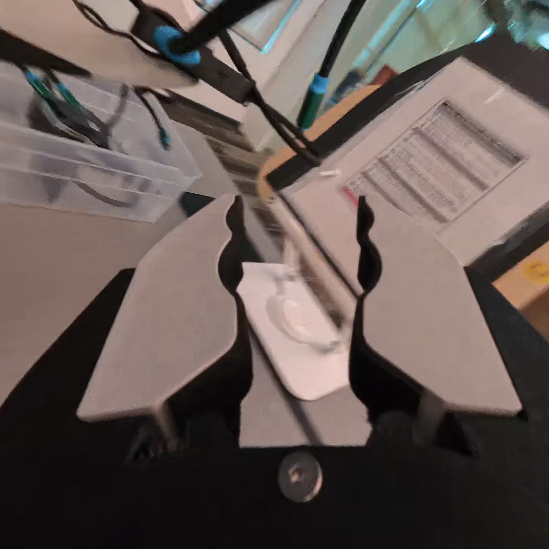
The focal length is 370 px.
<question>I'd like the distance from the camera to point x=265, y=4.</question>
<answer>7.9 centimeters</answer>
